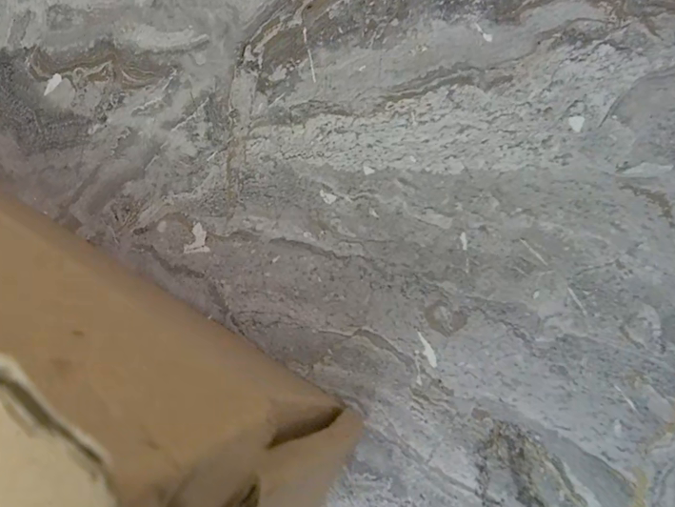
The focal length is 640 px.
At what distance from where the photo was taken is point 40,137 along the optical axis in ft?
1.006

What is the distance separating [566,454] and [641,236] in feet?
0.251

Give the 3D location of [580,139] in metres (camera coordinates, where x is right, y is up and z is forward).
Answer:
(0.086, 0.042, 0.279)

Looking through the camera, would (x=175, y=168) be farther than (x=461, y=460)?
Yes

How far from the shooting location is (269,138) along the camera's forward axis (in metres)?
0.293

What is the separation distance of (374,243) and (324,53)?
84 millimetres

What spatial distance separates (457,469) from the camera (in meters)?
0.264

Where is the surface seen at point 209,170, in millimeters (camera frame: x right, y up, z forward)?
(-60, 36, 293)

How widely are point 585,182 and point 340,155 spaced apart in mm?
89

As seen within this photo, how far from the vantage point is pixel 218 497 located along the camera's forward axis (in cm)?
11.3

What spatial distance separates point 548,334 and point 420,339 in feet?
0.141

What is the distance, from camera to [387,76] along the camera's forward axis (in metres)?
0.291

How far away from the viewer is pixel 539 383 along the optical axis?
26.6 centimetres

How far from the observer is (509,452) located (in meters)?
0.264

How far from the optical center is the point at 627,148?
27.7 centimetres

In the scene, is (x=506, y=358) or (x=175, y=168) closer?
(x=506, y=358)

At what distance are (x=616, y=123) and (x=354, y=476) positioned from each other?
0.159 metres

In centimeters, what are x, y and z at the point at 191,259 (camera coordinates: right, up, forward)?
(-6.7, -0.3, 28.7)

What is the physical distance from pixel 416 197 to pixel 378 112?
0.038 meters

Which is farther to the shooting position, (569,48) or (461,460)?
(569,48)

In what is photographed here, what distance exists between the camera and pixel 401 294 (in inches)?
10.86
